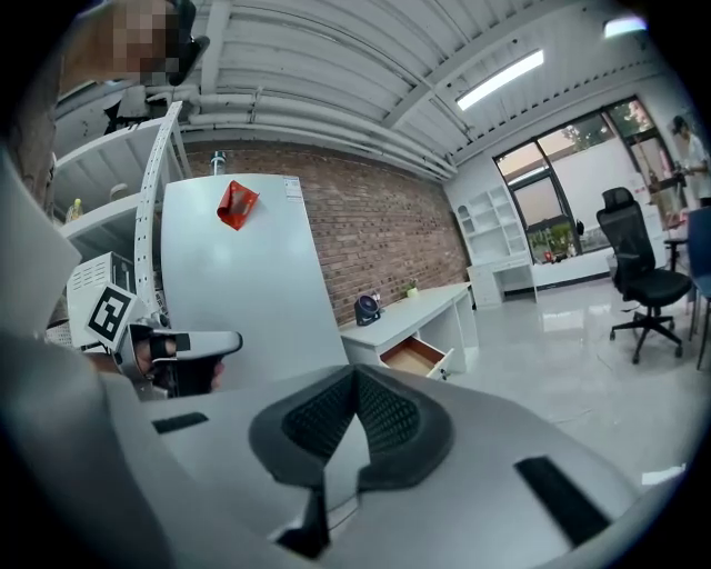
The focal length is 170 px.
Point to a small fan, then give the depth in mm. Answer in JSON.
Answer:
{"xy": [368, 309], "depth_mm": 1068}

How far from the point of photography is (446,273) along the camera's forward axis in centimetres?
226.2

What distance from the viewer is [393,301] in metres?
1.614

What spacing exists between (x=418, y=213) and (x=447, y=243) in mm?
741

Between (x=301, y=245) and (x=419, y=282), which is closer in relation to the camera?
(x=301, y=245)

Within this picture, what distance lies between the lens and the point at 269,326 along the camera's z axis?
487mm

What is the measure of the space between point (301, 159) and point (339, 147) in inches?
22.52

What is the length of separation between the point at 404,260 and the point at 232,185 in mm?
1671

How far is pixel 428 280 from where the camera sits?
198.4 cm

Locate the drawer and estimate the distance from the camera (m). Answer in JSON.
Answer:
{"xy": [413, 355], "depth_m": 0.925}

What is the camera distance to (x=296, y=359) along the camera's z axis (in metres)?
0.511

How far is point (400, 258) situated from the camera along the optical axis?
177.4 cm

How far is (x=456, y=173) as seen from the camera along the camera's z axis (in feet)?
8.565

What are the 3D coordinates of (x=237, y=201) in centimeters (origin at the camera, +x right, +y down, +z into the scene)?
(-39.8, -27.9, 47.4)

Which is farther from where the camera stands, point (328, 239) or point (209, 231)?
point (328, 239)

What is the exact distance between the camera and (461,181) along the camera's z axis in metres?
2.580

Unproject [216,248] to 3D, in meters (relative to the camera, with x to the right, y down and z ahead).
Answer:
(-0.428, -0.109, 0.432)

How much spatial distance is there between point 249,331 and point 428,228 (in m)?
2.428

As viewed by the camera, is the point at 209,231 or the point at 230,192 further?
the point at 230,192
